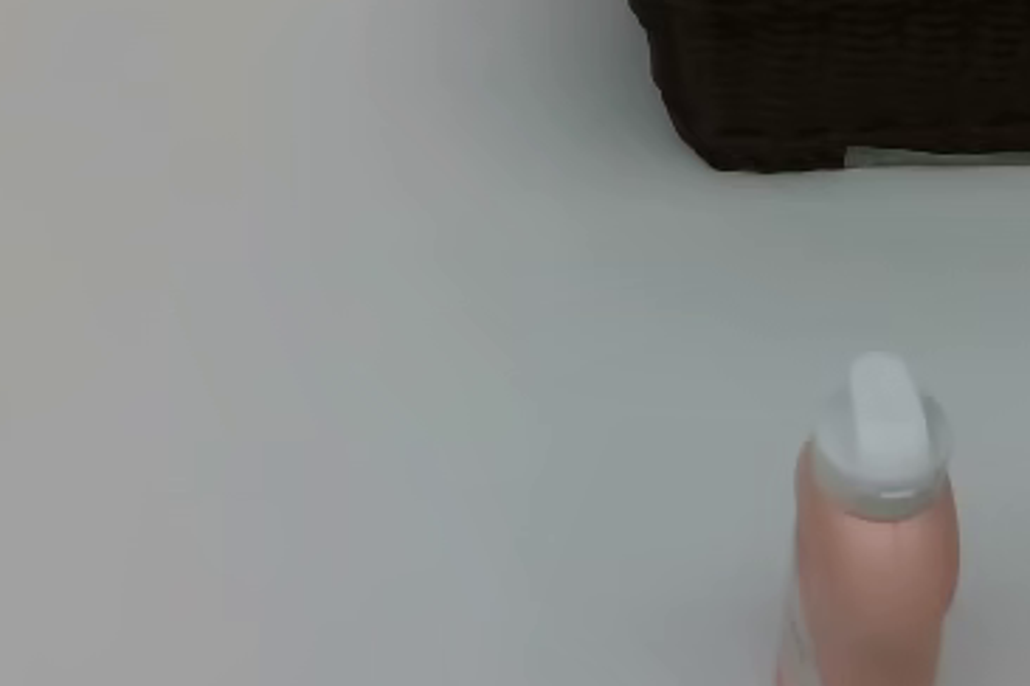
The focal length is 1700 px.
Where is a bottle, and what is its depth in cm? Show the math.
Location: (876, 622)
Edges: (792, 572), (954, 589)
Size in the image = √((954 − 792)² + (589 − 572)²) = 163 px
Physical size ≈ 3.5 cm
Depth = focal length × physical size ÷ size in the image = 1700 × 3.5 ÷ 163 = 36.5 cm
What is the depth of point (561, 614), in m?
0.43
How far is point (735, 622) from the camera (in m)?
0.43
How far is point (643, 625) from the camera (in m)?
0.43
